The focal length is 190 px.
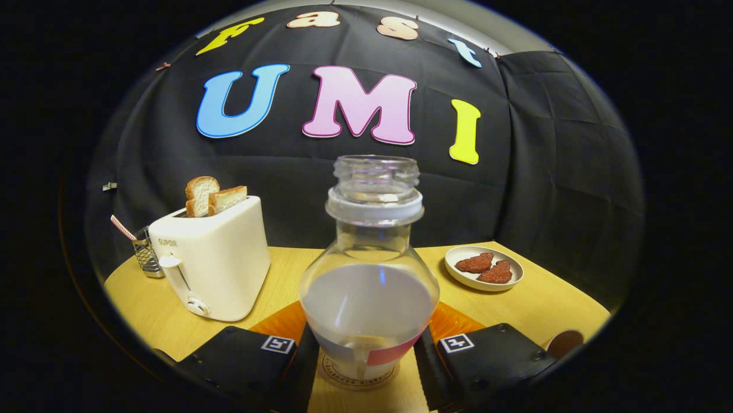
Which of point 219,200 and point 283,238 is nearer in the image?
point 219,200

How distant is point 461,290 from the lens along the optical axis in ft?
1.001

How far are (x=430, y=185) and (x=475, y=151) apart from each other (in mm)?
288

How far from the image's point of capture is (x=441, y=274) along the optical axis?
373 mm

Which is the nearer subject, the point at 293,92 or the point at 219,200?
the point at 219,200

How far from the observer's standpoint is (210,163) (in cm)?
41.9

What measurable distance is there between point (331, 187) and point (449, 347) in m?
0.526

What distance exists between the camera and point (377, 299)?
70 millimetres

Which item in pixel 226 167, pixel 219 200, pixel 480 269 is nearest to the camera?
pixel 219 200

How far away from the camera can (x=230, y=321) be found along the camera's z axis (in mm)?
166

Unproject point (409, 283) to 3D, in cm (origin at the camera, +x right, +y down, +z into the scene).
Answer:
(1.8, 3.7, 7.5)

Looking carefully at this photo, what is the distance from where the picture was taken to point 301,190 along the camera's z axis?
0.523 meters

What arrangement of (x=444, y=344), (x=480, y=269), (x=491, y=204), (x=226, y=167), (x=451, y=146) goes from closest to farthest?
(x=444, y=344) → (x=480, y=269) → (x=226, y=167) → (x=451, y=146) → (x=491, y=204)

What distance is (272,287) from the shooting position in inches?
11.06

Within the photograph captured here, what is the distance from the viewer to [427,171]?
0.625 meters

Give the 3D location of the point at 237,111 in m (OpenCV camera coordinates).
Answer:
(-0.384, -0.332, 0.410)

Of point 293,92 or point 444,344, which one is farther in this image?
point 293,92

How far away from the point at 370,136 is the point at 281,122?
26.8cm

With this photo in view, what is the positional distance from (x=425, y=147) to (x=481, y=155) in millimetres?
302

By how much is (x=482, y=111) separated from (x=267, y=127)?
0.855m

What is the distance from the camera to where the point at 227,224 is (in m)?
0.193

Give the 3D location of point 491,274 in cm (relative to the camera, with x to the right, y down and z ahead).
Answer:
(26.6, 16.3, 32.2)

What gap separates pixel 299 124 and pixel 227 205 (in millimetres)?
362
